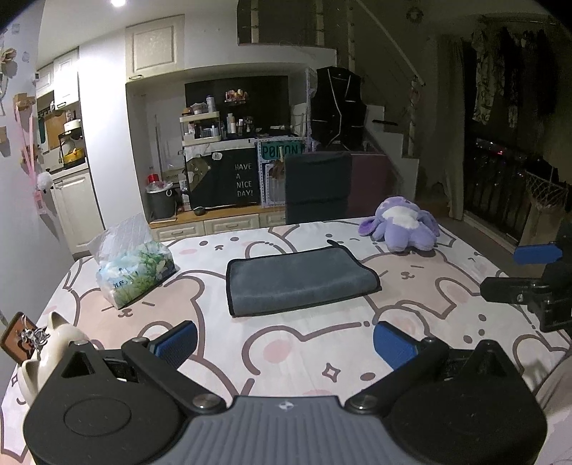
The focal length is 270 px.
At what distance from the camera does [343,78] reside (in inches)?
68.67

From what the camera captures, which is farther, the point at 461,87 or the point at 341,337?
the point at 461,87

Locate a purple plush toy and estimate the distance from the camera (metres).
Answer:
[402,229], 0.632 metres

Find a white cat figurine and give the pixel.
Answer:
(54, 343)

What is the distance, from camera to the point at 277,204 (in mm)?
2295

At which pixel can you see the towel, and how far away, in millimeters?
(299,283), 536 millimeters

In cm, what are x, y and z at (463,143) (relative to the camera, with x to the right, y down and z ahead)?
(200.3, -131.4, 229.2)

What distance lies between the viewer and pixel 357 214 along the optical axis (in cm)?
220.3

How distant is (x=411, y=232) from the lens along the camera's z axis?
627 mm

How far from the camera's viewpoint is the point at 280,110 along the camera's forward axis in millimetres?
2236

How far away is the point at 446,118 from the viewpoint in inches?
93.59

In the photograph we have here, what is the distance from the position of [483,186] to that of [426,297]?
110.66 inches

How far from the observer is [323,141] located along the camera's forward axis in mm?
2023

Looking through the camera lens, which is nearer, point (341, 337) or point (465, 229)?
point (341, 337)

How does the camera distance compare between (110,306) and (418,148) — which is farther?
(418,148)

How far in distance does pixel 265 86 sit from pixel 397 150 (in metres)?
1.373

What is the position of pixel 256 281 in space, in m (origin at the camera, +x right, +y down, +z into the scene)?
(-0.058, 0.041, 0.548)

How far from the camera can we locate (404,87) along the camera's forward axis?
1.911 metres

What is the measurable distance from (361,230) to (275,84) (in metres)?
2.078

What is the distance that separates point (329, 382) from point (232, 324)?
0.199 m

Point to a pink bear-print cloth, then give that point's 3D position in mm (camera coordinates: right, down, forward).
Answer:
(307, 351), at (36, 142, 405)
